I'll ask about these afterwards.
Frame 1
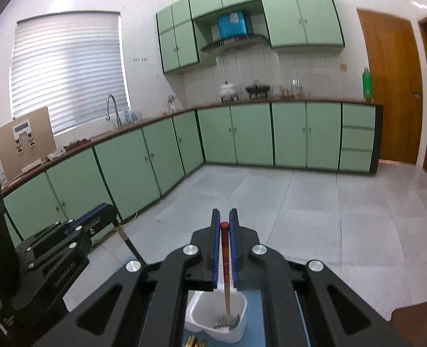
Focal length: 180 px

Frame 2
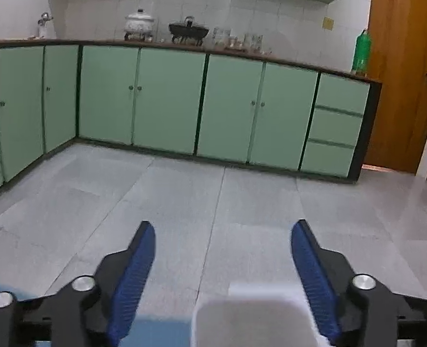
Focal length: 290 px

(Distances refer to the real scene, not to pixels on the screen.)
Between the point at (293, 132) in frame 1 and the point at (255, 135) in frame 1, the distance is 1.4 feet.
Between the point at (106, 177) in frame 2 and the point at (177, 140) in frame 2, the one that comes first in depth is the point at (106, 177) in frame 2.
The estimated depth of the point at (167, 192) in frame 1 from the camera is 6.4 feet.
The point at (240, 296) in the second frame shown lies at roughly 0.6 feet from the camera.
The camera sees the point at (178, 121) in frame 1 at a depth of 6.4 feet.
